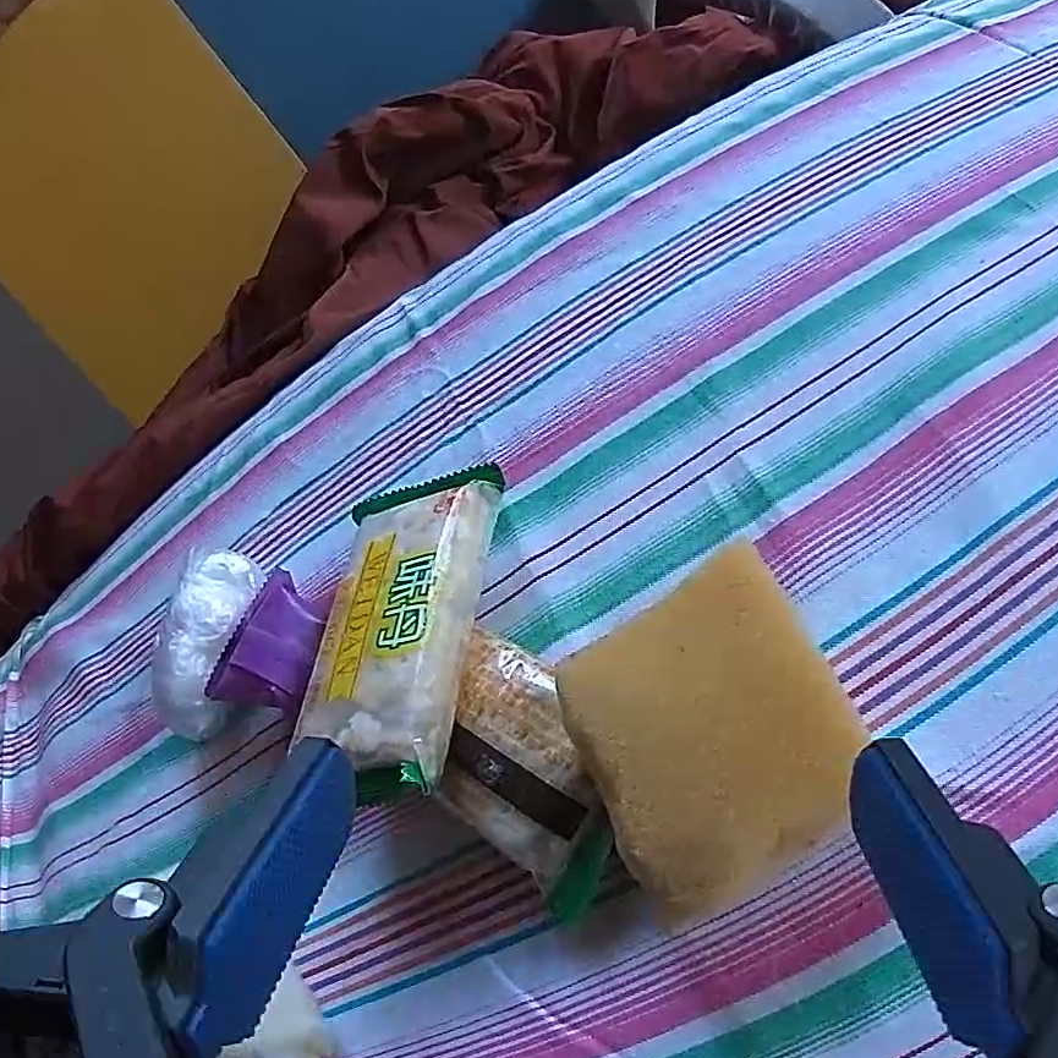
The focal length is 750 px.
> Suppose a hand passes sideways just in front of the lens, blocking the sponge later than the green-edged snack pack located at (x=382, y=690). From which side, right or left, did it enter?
Left.
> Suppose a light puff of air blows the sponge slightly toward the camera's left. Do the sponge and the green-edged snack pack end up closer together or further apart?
Closer together.
